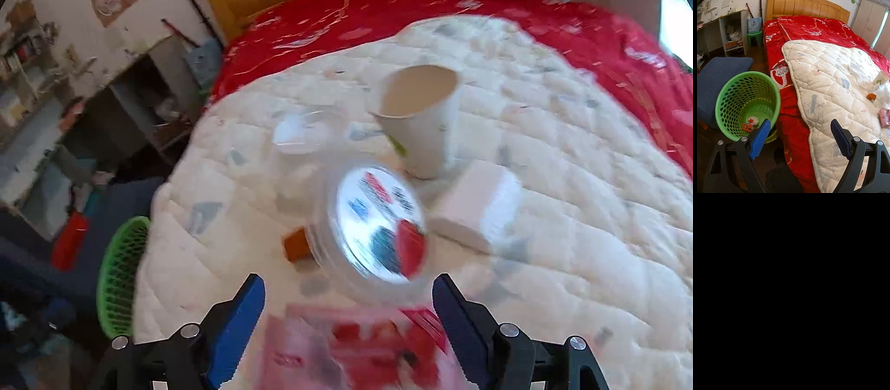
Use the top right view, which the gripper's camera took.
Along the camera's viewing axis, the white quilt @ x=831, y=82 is 245 mm out.
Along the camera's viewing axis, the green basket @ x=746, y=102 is 472 mm out.
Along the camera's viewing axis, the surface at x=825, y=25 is 1063 mm out.
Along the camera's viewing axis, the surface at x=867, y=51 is 802 mm out.
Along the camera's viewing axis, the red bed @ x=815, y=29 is 773 mm out.
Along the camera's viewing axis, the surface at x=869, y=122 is 179 mm out.
